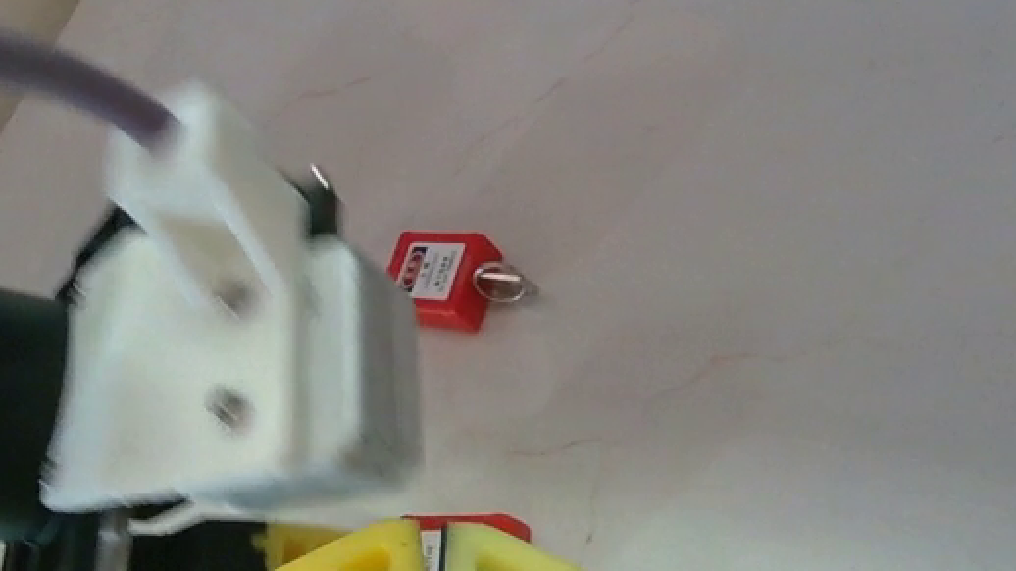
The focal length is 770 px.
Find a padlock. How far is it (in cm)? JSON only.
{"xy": [456, 273], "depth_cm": 32.2}
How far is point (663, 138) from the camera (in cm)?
32.5
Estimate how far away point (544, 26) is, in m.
0.397
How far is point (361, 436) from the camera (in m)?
0.123
